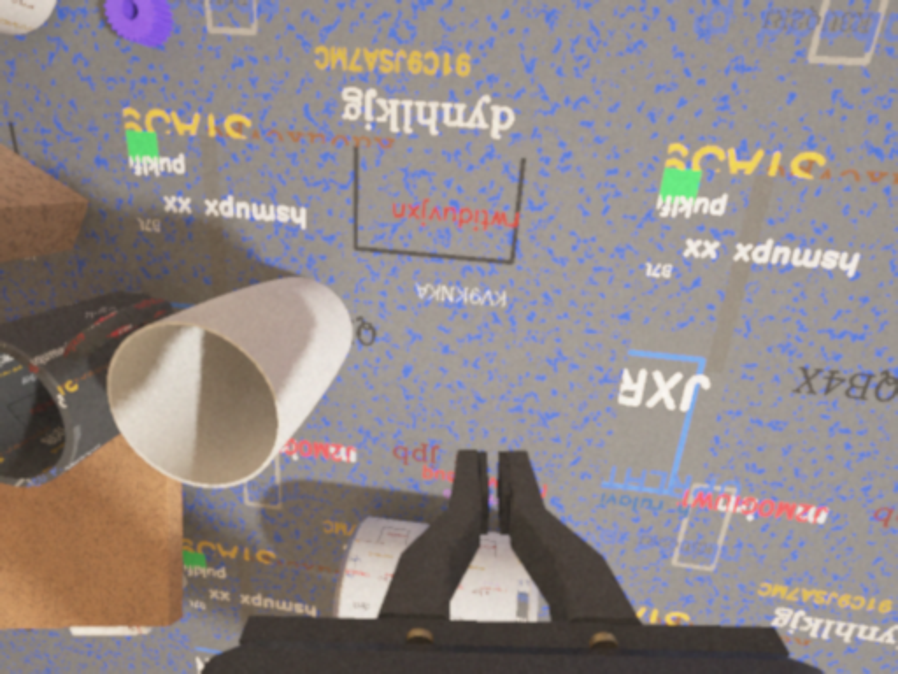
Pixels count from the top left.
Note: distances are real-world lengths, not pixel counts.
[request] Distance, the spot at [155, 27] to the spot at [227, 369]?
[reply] roughly 17.3 cm
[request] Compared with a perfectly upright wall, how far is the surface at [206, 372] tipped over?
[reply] roughly 3°
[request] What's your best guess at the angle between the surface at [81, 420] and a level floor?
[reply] roughly 89°
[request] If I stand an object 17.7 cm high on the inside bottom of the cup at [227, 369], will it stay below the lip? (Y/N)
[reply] N
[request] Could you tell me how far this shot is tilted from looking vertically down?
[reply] roughly 20°
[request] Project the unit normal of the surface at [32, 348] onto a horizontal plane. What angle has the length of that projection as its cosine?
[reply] roughly 1°
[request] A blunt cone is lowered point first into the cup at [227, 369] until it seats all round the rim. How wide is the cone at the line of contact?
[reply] roughly 7.0 cm
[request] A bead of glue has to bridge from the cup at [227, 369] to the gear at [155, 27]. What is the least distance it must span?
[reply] roughly 12.9 cm
